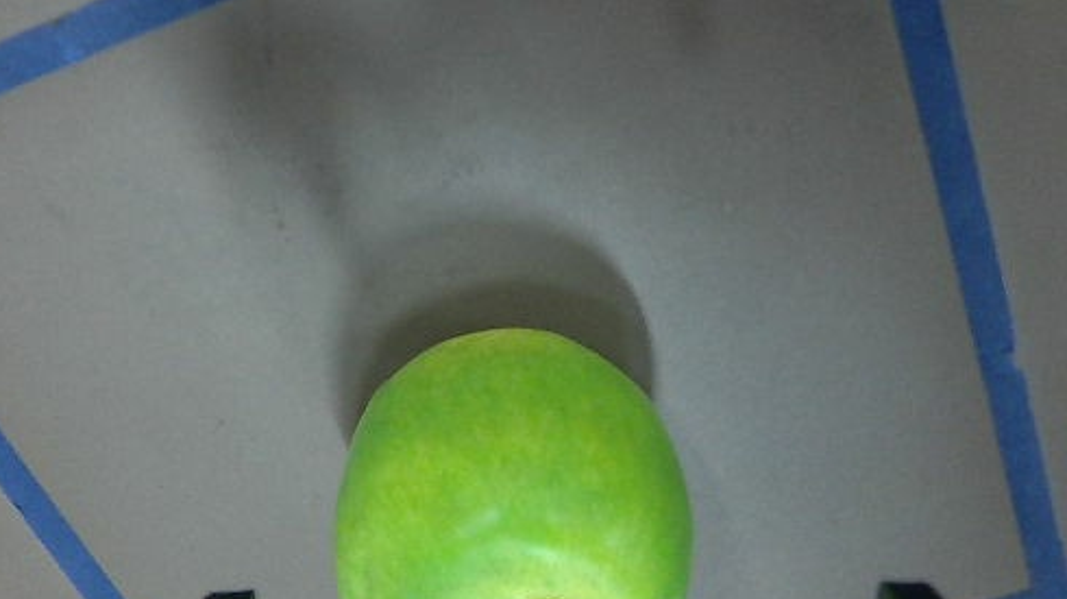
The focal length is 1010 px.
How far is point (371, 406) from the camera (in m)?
0.22
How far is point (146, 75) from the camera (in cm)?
21.3
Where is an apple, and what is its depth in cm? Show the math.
Position in the image: (512, 504)
Opposite edges: (336, 529), (691, 529)
Apparent size = 691 - 336 = 355 px
Actual size ≈ 7.4 cm
Distance from the camera = focal length × actual size / apparent size = 1010 × 7.4 / 355 = 21.1 cm
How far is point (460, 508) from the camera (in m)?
0.19
